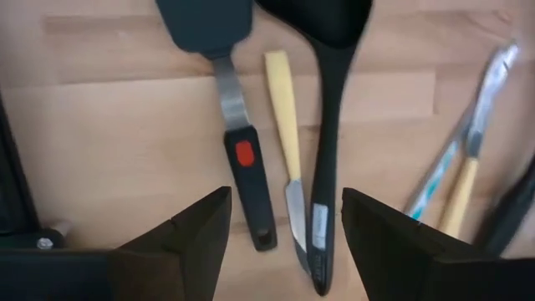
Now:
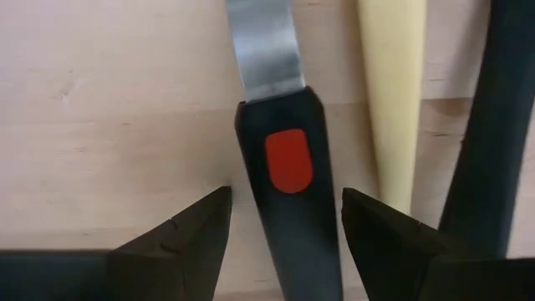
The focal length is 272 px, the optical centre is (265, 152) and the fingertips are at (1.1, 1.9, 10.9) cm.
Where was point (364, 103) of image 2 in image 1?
[275, 129]
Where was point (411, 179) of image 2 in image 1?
[299, 161]
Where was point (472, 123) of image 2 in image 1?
[322, 134]
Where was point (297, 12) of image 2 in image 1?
[244, 92]
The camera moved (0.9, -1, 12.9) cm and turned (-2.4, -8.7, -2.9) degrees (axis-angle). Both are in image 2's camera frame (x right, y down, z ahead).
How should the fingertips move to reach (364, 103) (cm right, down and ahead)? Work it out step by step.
In image 1: (275, 129)
Lens distortion: small
Without the rotation = (275, 129) rotated by (2.4, 8.7, 2.9) degrees = (319, 119)
Parallax in x = 319 - 364 = -45 px
Pixels from centre = 319 - 265 = 54 px
Depth = (focal length × move right - pixels from centre × move ahead) / parallax = (272 × 0.9 - 54 × 12.9) / (-45) = (244.8 - 696.6) / (-45) = -451.8 / (-45) = 10.0 cm
Right of the camera = (x - centre x) × depth / focal length = (364 - 265) × 10.0 / 272 = 3.6 cm
Down from the camera = (y - centre y) × depth / focal length = (103 - 152) × 10.0 / 272 = -1.8 cm
Offset = (right, down, depth) - fingertips = (3.6, -1.8, 10.0) - (1.1, 1.9, 10.9) = (2.5, -3.7, -0.9) cm
Between the fingers? no
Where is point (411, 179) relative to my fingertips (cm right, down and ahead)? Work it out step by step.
In image 1: (299, 161)
Lens distortion: small
Without the rotation = (299, 161) rotated by (2.4, 8.7, 2.9) degrees = (342, 153)
Parallax in x = 342 - 411 = -69 px
Pixels from centre = 342 - 265 = 77 px
Depth = (focal length × move right - pixels from centre × move ahead) / parallax = (272 × 0.9 - 77 × 12.9) / (-69) = (244.8 - 993.3) / (-69) = -748.5 / (-69) = 10.8 cm
Right of the camera = (x - centre x) × depth / focal length = (411 - 265) × 10.8 / 272 = 5.8 cm
Down from the camera = (y - centre y) × depth / focal length = (179 - 152) × 10.8 / 272 = 1.1 cm
Offset = (right, down, depth) - fingertips = (5.8, 1.1, 10.8) - (1.1, 1.9, 10.9) = (4.7, -0.8, -0.1) cm
Between the fingers? maybe
